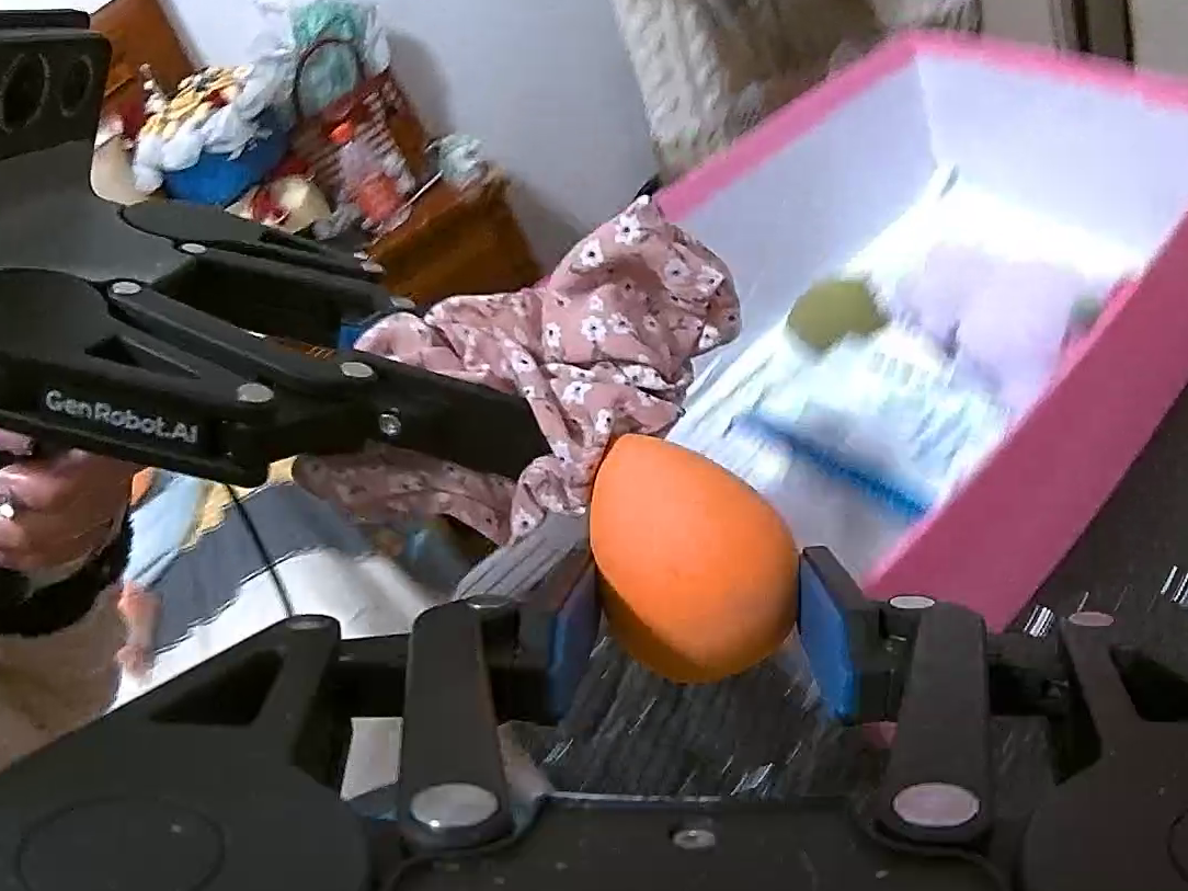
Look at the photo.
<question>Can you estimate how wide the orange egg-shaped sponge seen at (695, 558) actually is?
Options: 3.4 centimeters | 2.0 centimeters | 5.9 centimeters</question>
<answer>3.4 centimeters</answer>
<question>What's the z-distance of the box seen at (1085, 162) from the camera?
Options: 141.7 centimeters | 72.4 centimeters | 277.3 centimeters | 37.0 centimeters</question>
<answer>37.0 centimeters</answer>
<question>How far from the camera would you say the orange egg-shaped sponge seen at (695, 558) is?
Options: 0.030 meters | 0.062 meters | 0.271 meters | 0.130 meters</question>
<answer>0.130 meters</answer>
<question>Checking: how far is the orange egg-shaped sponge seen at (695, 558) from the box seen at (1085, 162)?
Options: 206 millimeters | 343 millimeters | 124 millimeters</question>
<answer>343 millimeters</answer>
